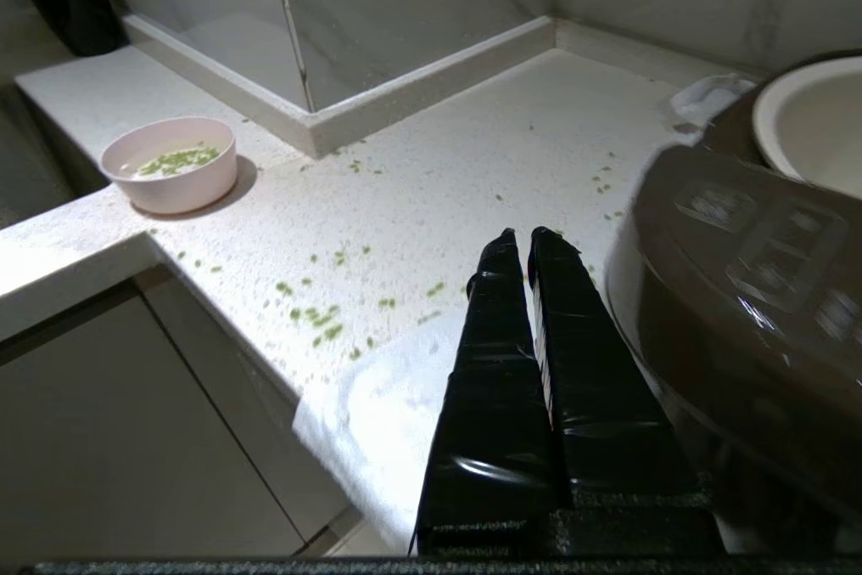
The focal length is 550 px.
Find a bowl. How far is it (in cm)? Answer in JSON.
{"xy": [168, 161], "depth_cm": 55.9}
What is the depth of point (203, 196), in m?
0.52
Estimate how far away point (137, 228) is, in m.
0.51
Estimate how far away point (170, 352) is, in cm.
60.8
